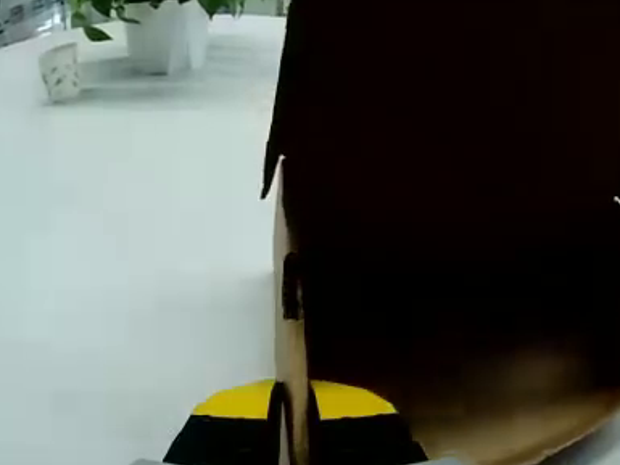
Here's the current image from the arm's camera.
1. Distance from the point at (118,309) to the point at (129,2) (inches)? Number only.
16.4
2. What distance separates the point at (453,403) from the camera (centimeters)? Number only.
16.0
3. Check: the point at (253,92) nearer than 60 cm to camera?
Yep
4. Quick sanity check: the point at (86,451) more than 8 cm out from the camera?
Yep
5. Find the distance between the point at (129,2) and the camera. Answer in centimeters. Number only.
33.9
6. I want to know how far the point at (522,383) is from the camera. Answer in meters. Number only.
0.170
